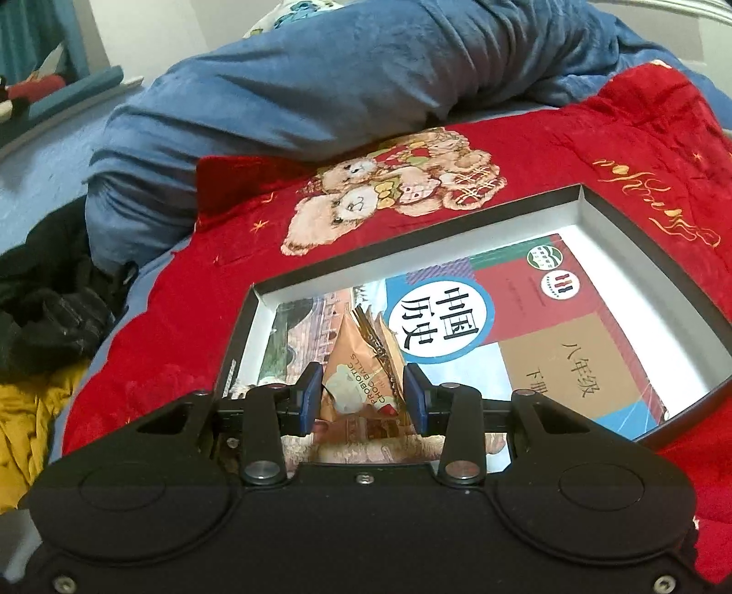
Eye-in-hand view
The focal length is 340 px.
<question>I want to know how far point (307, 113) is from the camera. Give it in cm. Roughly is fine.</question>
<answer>about 51 cm</answer>
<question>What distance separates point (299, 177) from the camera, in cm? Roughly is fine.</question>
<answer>about 59 cm</answer>
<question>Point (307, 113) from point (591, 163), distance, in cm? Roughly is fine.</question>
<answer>about 44 cm</answer>
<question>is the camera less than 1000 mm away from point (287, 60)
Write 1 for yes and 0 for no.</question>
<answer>1</answer>
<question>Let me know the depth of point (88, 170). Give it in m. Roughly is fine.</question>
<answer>about 0.49 m</answer>
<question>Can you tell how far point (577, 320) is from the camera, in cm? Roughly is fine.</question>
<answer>about 19 cm</answer>
